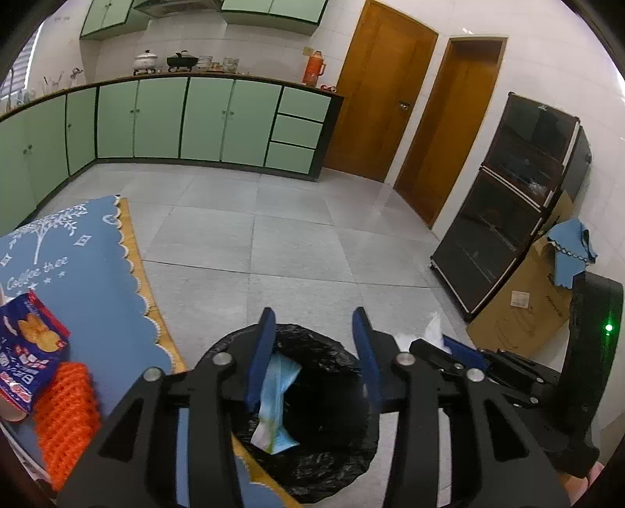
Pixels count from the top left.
### How far apart are the dark cabinet @ (516, 203) and the black bag @ (332, 461) in real space, point to point (cm)? Tell me briefly.
About 122 cm, straight-line.

### I'd like to know the distance between the surface at (144, 139) and the surface at (311, 356). I need it in cm. Tell me briefly.
Around 208 cm.

### Which has more distance from the camera: the black bag @ (332, 461) or the dark cabinet @ (516, 203)? Tell me briefly.
The dark cabinet.

### Tell me which of the surface at (461, 292) and the surface at (144, 139) is more distant from the lens. Tell me briefly.
The surface at (144, 139) is deeper.

### depth of the surface at (426, 213)
I need it in cm. Tell me briefly.
It's roughly 218 cm from the lens.

### What's the difference between how far the surface at (483, 285) is and how far the surface at (311, 356) is from the camera (cm)? Tell me briefly.
It's 54 cm deeper.

